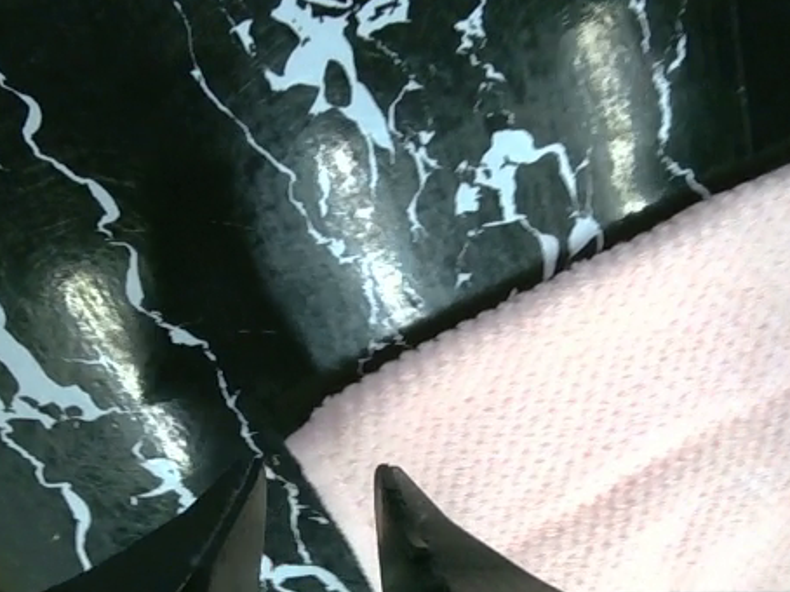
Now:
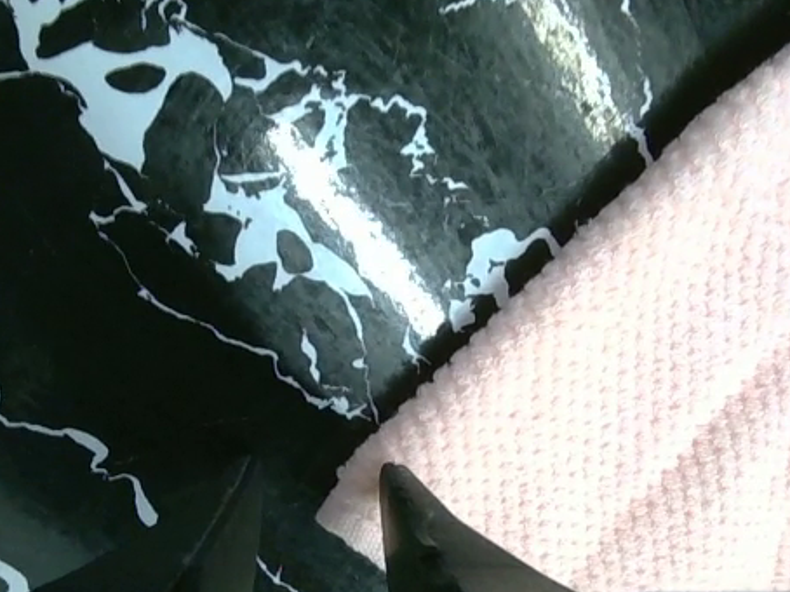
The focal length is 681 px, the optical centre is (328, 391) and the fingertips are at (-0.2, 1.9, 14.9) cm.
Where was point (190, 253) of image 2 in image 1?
[248, 51]
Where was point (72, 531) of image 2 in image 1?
[63, 280]
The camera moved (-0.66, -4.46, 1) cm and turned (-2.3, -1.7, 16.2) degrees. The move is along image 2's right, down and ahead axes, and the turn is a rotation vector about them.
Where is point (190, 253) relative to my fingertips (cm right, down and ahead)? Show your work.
In image 1: (248, 51)
Lens distortion: small
Without the rotation = (248, 51) rotated by (2.3, 1.7, -16.2) degrees = (170, 52)
Disparity in y = 52 − 253 = -201 px
Pixels from centre = 52 − 391 = -339 px
Depth = (focal length × move down − pixels from centre × move ahead) / disparity = (681 × (-4.46) − (-339) × 1) / (-201) = (-3037.26 − (-339)) / (-201) = -2698.26 / (-201) = 13.4 cm
Right of the camera = (x − centre x) × depth / focal length = (190 − 328) × 13.4 / 681 = -2.7 cm
Down from the camera = (y − centre y) × depth / focal length = (253 − 391) × 13.4 / 681 = -2.7 cm
Offset = (right, down, depth) − fingertips = (-2.7, -2.7, 13.4) − (-0.2, 1.9, 14.9) = (-2.5, -4.6, -1.5) cm
If I closed now, would that point be between the fingertips? no
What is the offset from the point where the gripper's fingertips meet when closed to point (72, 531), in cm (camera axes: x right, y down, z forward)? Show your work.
In image 1: (63, 280)
Lens distortion: small
Without the rotation = (63, 280) rotated by (2.3, 1.7, -16.2) degrees = (60, 329)
Disparity in y = 329 − 531 = -202 px
Pixels from centre = 329 − 391 = -62 px
Depth = (focal length × move down − pixels from centre × move ahead) / disparity = (681 × (-4.46) − (-62) × 1) / (-202) = (-3037.26 − (-62)) / (-202) = -2975.26 / (-202) = 14.7 cm
Right of the camera = (x − centre x) × depth / focal length = (72 − 328) × 14.7 / 681 = -5.5 cm
Down from the camera = (y − centre y) × depth / focal length = (531 − 391) × 14.7 / 681 = 3.0 cm
Offset = (right, down, depth) − fingertips = (-5.5, 3.0, 14.7) − (-0.2, 1.9, 14.9) = (-5.3, 1.1, -0.2) cm
If I closed now, would that point be between the fingertips? no
